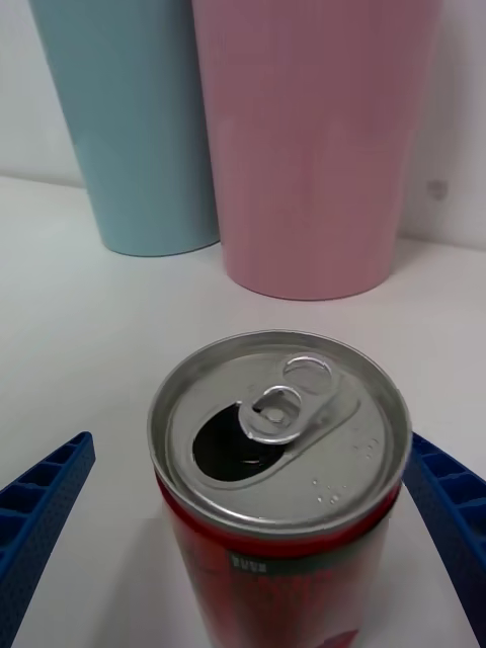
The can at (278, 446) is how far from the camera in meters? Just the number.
0.077
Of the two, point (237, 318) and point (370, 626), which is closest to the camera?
point (370, 626)
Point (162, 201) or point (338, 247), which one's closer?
point (338, 247)
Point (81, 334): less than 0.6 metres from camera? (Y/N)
Y
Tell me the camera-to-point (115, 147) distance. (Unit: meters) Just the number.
0.322
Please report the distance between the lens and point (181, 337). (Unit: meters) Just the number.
0.276
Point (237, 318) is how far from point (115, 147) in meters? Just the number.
0.175
